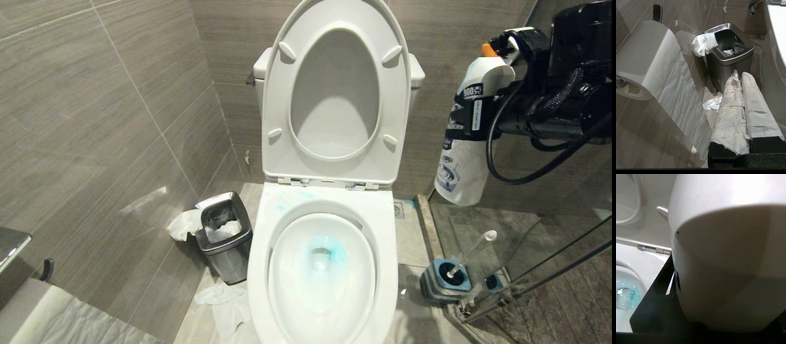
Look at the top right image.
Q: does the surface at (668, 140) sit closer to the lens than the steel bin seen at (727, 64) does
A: yes
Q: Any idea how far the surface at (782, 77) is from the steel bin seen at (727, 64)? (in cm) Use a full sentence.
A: The real-world distance between the surface at (782, 77) and the steel bin seen at (727, 64) is approximately 24.1 centimeters.
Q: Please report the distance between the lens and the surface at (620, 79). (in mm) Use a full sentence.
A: The surface at (620, 79) lies at roughly 194 millimeters from the camera.
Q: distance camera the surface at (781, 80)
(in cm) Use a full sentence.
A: Seen from the camera, the surface at (781, 80) lies at a depth of 46.1 centimeters.
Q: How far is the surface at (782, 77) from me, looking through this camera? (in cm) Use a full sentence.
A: The surface at (782, 77) lies at roughly 44.3 centimeters from the camera.
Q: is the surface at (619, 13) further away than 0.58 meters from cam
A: no
